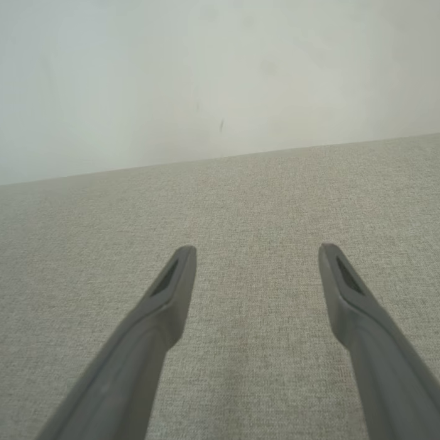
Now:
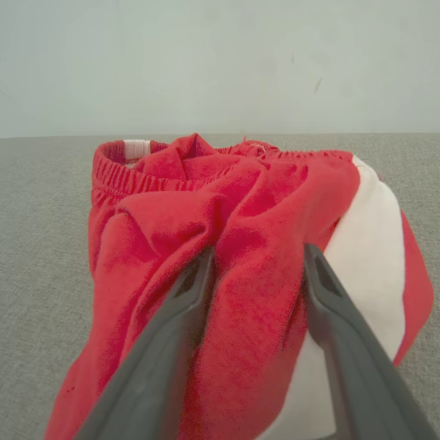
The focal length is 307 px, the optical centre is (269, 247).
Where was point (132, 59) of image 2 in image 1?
[63, 112]
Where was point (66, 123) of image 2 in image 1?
[3, 171]
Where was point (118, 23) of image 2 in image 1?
[50, 84]
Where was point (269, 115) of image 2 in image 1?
[185, 150]
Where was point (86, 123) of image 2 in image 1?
[22, 170]
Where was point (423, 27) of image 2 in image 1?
[288, 77]
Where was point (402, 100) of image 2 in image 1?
[286, 131]
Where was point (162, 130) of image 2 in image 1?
[94, 170]
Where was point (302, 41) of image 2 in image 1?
[202, 92]
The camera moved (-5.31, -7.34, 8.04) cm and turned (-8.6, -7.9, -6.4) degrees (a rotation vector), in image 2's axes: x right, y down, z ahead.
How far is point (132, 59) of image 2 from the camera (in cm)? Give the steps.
Match in image 1: (63, 112)
Lens distortion: too large to triangulate
Estimated depth ≈ 45.8 cm
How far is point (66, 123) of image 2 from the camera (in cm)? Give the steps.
Match in image 1: (3, 171)
Lens distortion: too large to triangulate
Estimated depth ≈ 56.7 cm
